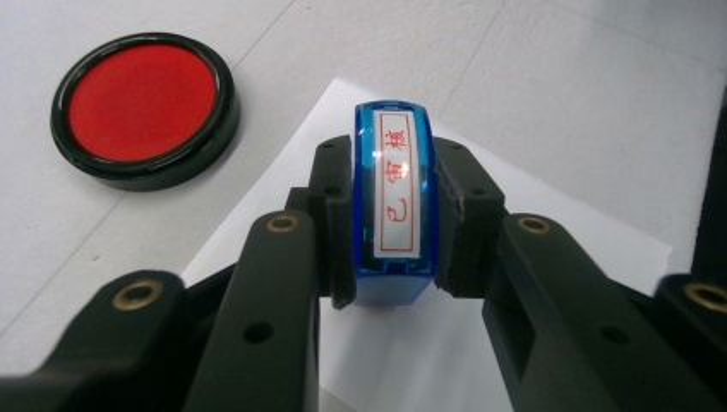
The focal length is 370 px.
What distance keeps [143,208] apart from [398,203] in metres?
0.11

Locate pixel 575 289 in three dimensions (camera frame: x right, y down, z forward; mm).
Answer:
(35, 14, 61)

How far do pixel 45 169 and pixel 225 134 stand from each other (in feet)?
0.24

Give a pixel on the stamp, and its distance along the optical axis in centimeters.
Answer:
(395, 201), 8.1 centimeters

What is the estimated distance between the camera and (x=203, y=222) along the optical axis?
0.14 meters

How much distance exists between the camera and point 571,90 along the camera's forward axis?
166 mm

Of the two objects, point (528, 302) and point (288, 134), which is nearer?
point (528, 302)

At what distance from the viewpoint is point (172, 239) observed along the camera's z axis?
136mm

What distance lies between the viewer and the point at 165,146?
0.14m

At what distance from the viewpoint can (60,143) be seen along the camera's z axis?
13.5cm

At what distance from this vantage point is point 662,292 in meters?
0.06

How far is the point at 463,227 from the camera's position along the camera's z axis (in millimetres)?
81

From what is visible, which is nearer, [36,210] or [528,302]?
[528,302]

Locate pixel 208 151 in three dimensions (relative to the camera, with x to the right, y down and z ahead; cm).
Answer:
(-5.9, -2.1, 14.1)

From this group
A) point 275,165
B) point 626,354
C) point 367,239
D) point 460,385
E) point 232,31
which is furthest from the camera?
point 232,31

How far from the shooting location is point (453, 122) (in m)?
0.16

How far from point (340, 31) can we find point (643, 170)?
0.14 meters

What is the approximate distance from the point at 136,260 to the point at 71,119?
0.200 ft
